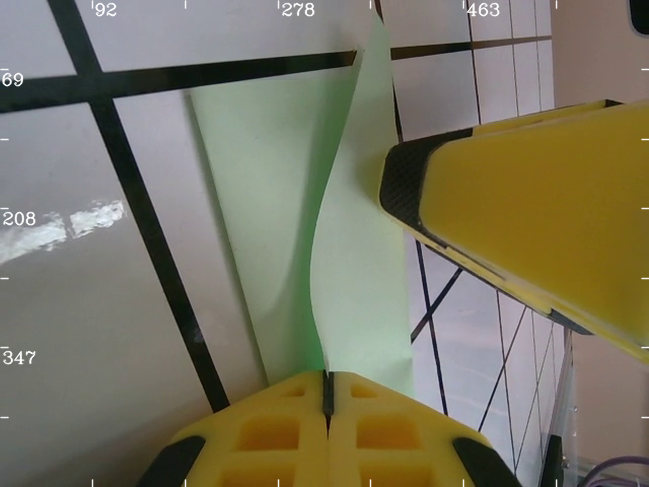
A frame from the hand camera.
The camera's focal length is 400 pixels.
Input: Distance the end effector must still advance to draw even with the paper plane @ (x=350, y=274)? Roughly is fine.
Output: About 26 mm
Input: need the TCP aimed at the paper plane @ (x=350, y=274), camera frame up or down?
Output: Up
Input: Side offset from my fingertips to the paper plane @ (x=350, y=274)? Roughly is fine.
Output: Right by 6 mm
